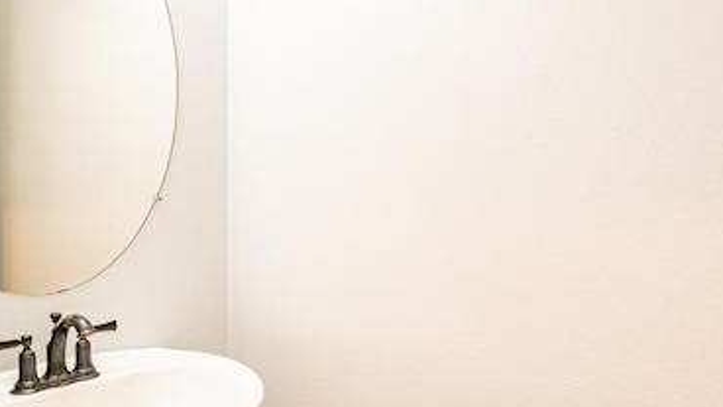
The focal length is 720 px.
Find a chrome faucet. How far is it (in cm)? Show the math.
Pixel: (54, 354)
Edges: (18, 370), (114, 329)
Size in pixels = √((114 - 18)² + (370 - 329)²) = 104 px
Physical size ≈ 18.9 cm
Depth = focal length × physical size / size in pixels = 720 × 18.9 / 104 = 130.8 cm
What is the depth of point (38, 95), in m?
1.382
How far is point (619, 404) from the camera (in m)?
1.266
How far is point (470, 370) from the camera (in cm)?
140.2
